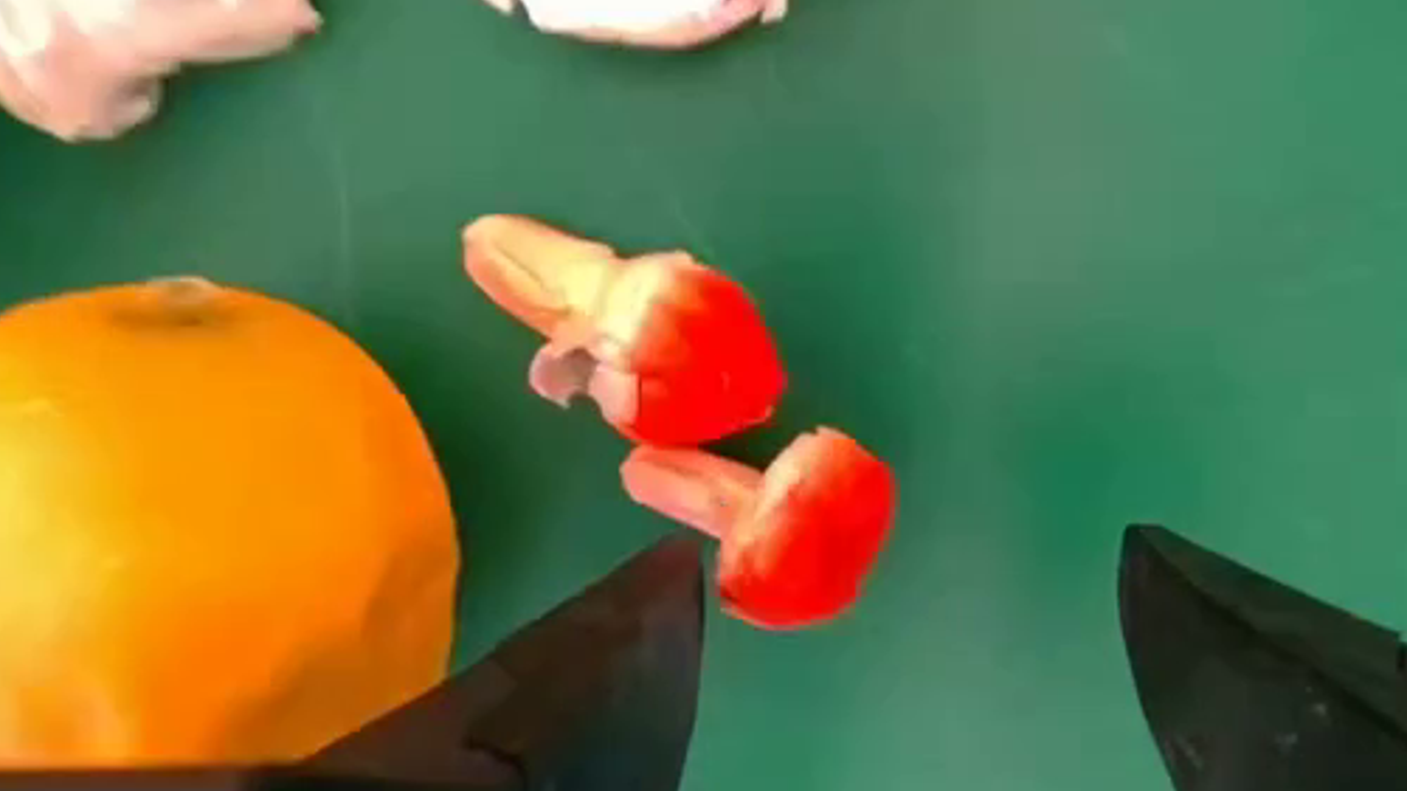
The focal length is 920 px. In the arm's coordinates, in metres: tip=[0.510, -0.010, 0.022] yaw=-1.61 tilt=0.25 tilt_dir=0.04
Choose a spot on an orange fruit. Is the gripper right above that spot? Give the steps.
Orange fruit: at (164, 530)
Going straight down, the gripper lands at: (888, 553)
Gap right in the image ≈ -0.066 m
Gap up in the image ≈ 0.013 m
Image right, in the arm's axes = (cos(yaw), sin(yaw)) = (cos(-1.61), sin(-1.61)) = (-0.039, -0.999)
Image up, in the arm's axes = (-sin(yaw), cos(yaw)) = (0.999, -0.039)
Move = gap right × image right + gap up × image up = -0.066 × (-0.039, -0.999) + 0.013 × (0.999, -0.039) = (0.016, 0.065) m
Target = tip + move = (0.510, -0.010) + (0.016, 0.065) = (0.526, 0.055) m
Distance to move = √(0.016² + 0.065²) = 0.067 m
Lined up (within 0.02 m)? 0.067 ≥ 0.02, so no
